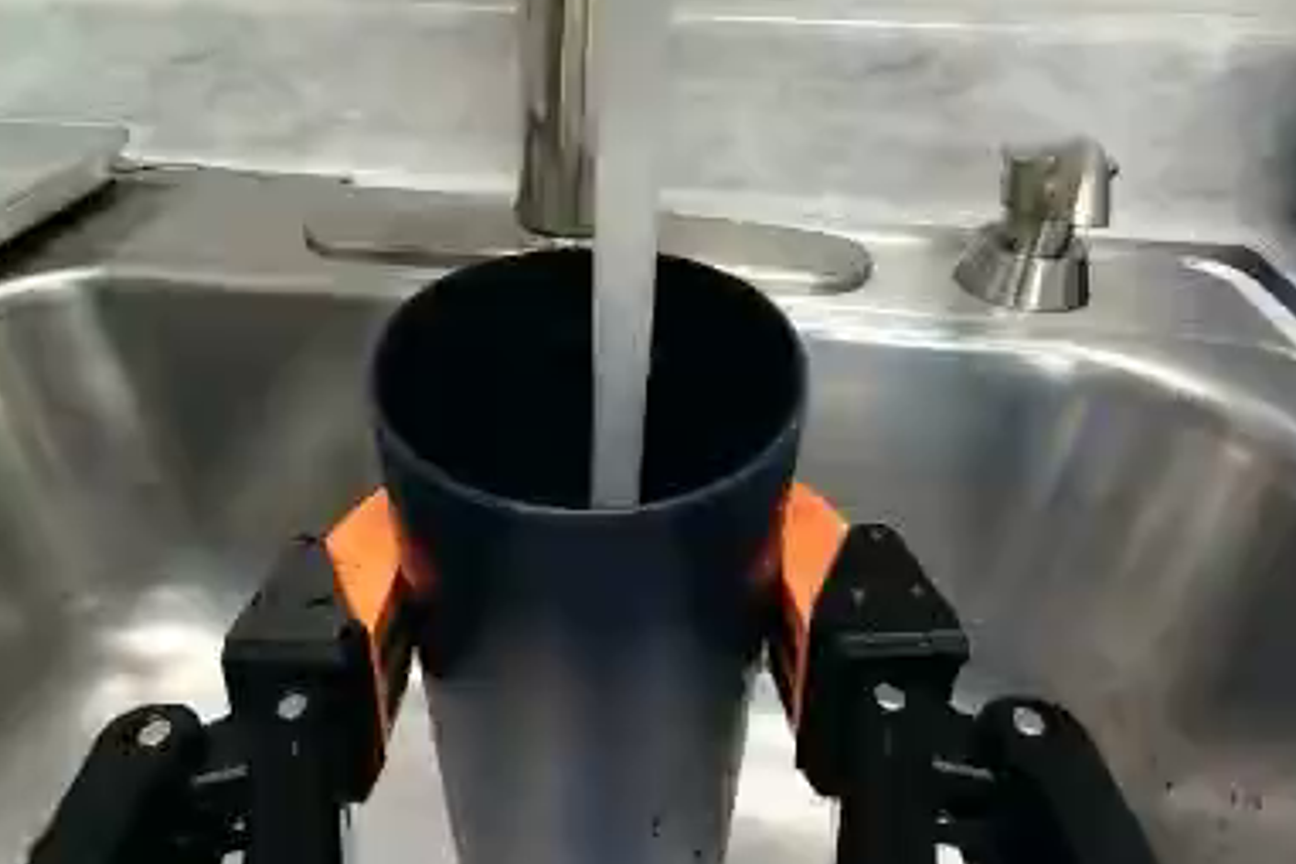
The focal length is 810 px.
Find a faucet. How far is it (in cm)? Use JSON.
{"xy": [1022, 260], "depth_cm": 33.5}
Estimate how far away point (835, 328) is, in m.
0.330
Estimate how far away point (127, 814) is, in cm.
10.7
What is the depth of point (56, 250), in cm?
38.6
